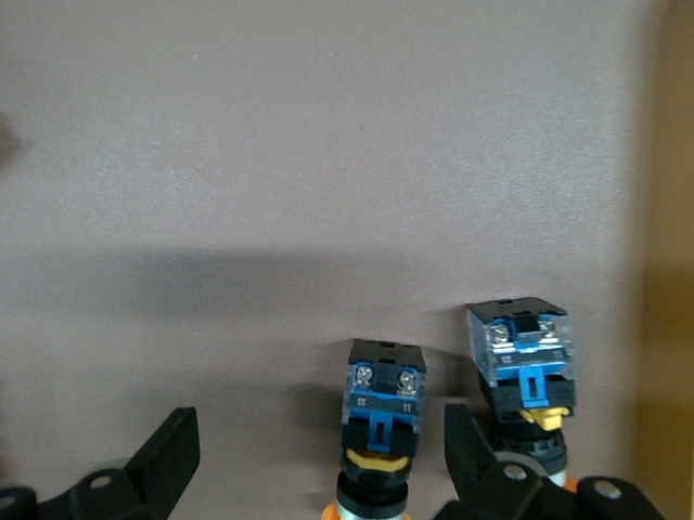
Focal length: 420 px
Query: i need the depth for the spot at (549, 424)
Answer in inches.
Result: approximately 5.7 in
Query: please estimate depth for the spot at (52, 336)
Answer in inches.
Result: approximately 7.9 in
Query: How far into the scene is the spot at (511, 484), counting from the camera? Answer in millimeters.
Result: approximately 100 mm
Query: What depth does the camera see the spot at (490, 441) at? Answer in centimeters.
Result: approximately 16.3 cm
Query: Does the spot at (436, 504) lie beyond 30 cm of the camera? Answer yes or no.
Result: no
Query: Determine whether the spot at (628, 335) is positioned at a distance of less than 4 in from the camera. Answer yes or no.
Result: no
